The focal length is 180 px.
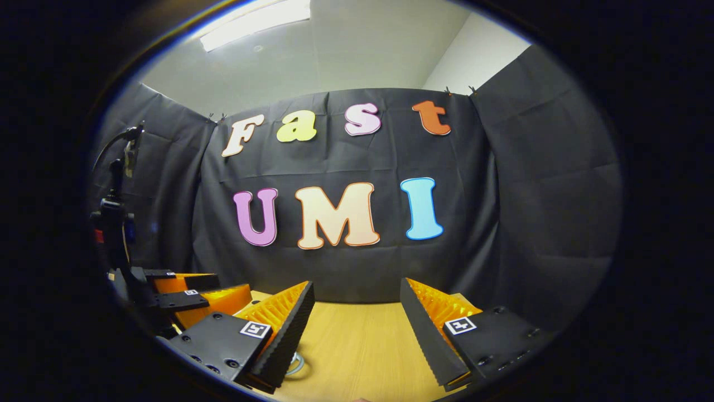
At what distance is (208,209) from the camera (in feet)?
2.591

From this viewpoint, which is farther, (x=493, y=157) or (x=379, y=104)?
(x=379, y=104)

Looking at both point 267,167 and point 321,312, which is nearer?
point 321,312

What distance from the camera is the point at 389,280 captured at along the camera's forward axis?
722mm

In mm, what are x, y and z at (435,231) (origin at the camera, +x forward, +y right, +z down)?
(735, 352, 129)

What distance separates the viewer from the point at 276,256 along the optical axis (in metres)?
0.760

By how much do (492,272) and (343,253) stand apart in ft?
2.704

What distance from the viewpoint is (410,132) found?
33.01 inches

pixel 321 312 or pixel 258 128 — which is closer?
pixel 321 312

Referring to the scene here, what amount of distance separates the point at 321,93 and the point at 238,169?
76.3 centimetres

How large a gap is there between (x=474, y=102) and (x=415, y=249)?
1.112m

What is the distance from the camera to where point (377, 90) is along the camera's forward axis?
0.918m

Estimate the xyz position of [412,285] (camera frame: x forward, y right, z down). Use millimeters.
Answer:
(128, 45, 74)

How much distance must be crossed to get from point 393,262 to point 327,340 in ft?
1.514

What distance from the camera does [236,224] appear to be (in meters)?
0.784

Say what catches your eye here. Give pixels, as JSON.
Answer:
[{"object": "table", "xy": [357, 346]}]

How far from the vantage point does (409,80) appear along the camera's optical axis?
1.896 m

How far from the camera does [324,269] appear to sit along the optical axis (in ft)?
2.457
